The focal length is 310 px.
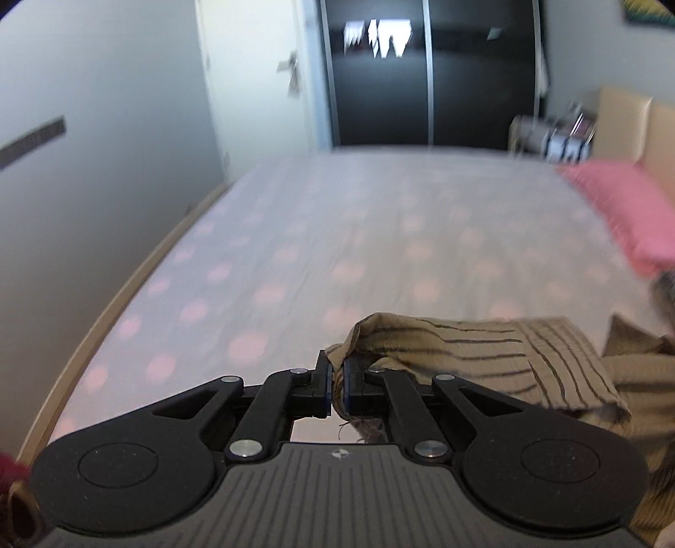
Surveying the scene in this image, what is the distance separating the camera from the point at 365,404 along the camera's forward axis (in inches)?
3.63

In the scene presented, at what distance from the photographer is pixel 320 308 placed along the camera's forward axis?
598mm

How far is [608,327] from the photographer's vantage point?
48.0 cm

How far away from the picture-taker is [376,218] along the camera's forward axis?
880 mm

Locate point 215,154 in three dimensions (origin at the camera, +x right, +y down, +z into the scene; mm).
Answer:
(-1086, -1027, 2331)

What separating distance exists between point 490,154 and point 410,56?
121.3cm

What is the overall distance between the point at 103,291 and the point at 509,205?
1.84m

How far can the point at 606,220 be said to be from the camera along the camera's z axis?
83.0 centimetres

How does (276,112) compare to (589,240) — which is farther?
(276,112)

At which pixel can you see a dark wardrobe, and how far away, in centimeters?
(430, 71), 199.7 centimeters

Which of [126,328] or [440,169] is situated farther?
[440,169]

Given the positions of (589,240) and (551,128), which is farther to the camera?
(551,128)

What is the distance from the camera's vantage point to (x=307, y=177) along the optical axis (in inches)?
47.34

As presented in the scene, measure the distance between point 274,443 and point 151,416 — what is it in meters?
0.03

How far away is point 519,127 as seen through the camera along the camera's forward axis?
5.996 ft

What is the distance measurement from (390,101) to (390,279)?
2093 mm

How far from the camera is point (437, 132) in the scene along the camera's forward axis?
90.26 inches

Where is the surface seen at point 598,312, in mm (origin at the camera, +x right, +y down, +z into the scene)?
(568, 83, 521)
